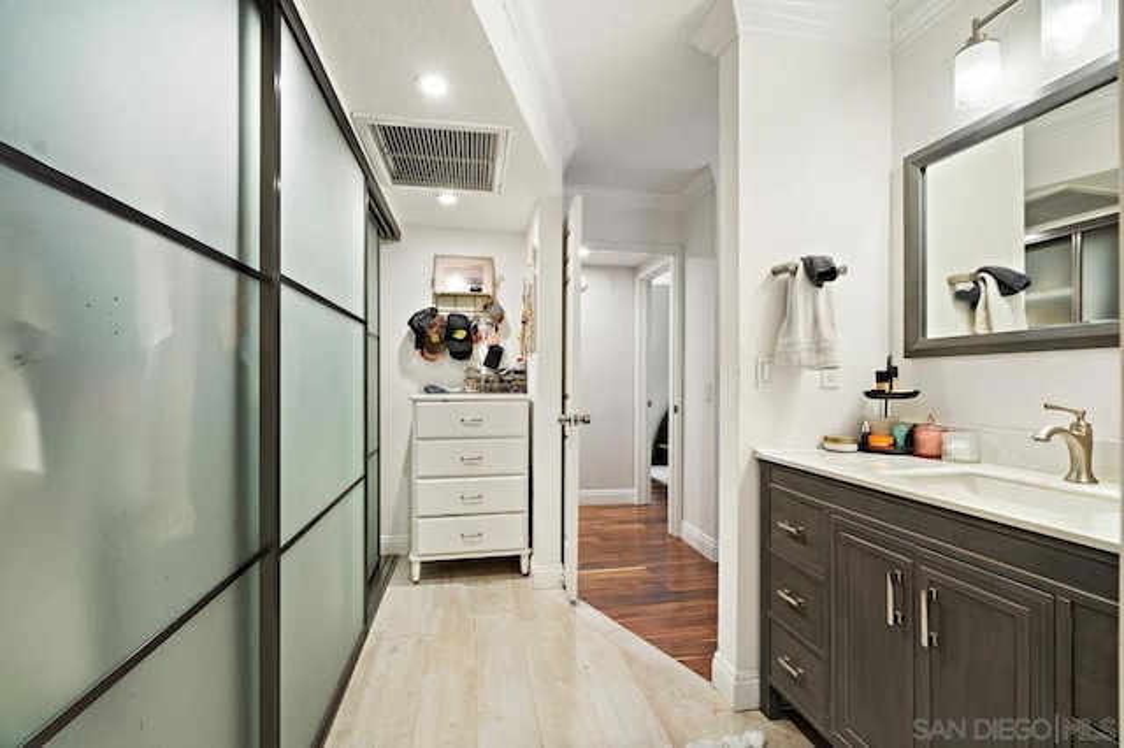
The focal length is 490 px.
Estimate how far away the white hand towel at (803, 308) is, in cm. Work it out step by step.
Endpoints: (801, 259), (801, 370)
Physical size ~ 37.6 cm
Apparent size = 370 - 259 = 111 px
Depth = focal length * physical size / apparent size = 490 * 37.6 / 111 = 166.0 cm
